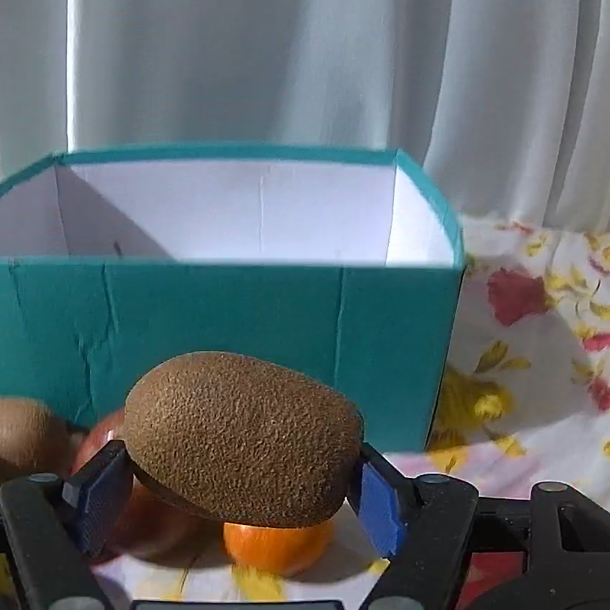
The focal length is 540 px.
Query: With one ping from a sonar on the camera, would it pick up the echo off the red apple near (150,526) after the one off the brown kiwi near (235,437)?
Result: Yes.
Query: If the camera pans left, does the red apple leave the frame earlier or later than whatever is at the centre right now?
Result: Later.
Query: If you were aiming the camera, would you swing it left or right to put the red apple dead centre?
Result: Left.
